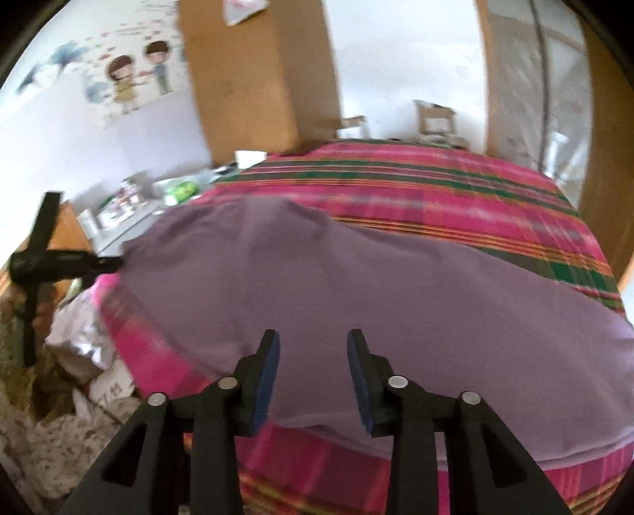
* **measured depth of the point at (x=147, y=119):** 105.3 centimeters
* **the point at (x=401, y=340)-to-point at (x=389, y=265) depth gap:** 5.0 centimeters
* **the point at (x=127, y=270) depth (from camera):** 27.7 centimeters
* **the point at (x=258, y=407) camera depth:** 7.1 centimeters
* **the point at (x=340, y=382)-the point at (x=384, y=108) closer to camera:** the point at (x=340, y=382)
